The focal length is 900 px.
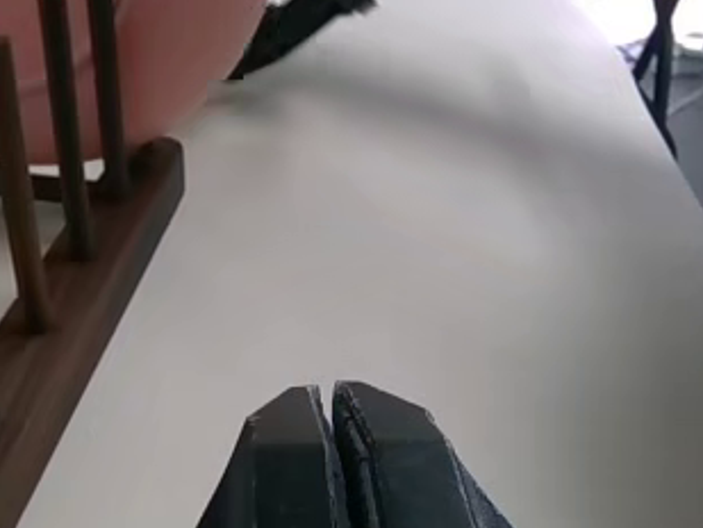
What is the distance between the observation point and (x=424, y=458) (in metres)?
0.078

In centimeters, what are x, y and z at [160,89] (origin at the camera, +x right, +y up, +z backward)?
(-6.6, 5.9, -30.8)

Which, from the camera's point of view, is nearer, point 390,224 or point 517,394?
point 517,394

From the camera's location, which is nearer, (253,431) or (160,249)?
(253,431)

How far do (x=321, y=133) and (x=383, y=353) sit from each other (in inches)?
6.14

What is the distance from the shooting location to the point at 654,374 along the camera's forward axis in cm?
28.2

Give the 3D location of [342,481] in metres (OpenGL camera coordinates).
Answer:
(-0.001, -0.019, -0.079)

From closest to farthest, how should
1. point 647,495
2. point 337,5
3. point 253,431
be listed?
point 253,431 < point 647,495 < point 337,5

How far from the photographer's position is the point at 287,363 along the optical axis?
0.887ft

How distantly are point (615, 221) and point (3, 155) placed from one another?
23.3 cm

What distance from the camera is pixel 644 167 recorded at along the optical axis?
40.2cm

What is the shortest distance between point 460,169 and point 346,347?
13.3 centimetres

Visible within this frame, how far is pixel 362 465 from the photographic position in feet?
0.256

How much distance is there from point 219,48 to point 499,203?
127 millimetres

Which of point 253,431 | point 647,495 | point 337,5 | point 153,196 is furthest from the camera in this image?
point 337,5

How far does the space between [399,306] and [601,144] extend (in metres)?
0.165

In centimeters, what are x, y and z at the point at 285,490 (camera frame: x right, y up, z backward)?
(-0.6, -1.9, -7.3)

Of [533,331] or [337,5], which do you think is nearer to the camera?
[533,331]

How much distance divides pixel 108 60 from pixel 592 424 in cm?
18.6

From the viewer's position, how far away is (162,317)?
0.285 metres

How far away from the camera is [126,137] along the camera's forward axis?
307 mm

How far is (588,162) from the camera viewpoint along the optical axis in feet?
1.319

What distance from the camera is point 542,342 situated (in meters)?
0.290
